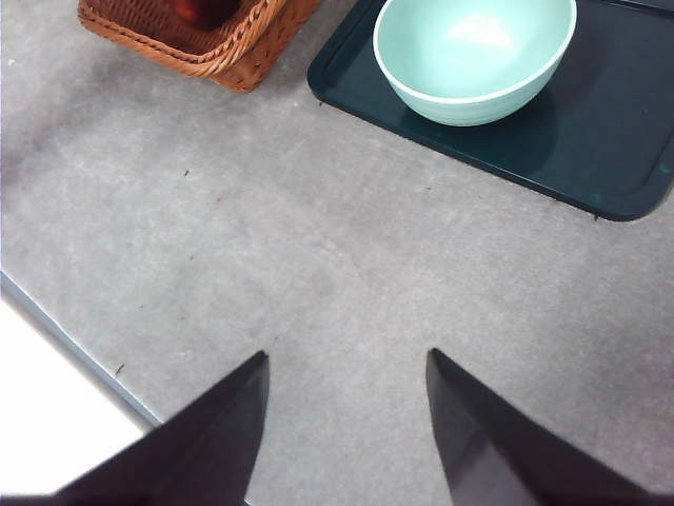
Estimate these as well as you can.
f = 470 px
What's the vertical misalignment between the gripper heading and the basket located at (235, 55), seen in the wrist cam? Around 3in up, I think.
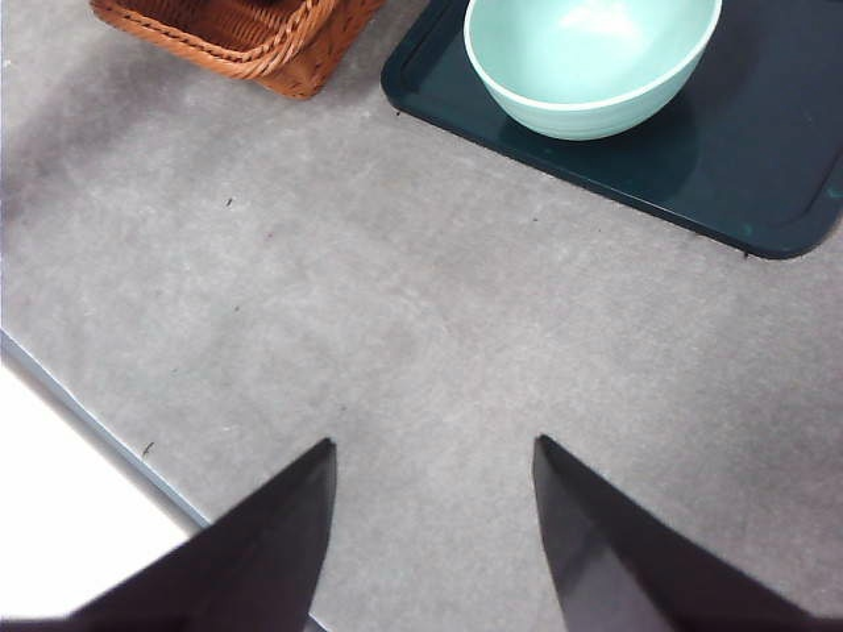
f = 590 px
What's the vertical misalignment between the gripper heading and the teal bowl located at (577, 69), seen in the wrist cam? Around 3in up, I think.
